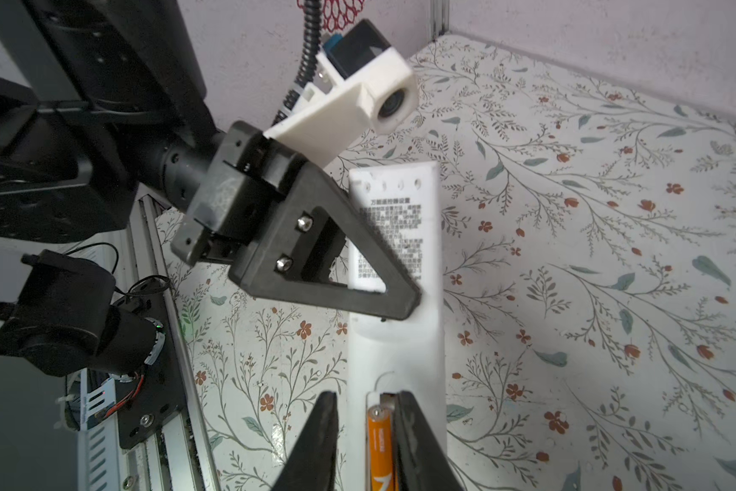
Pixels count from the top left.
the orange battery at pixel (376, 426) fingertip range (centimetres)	1.0
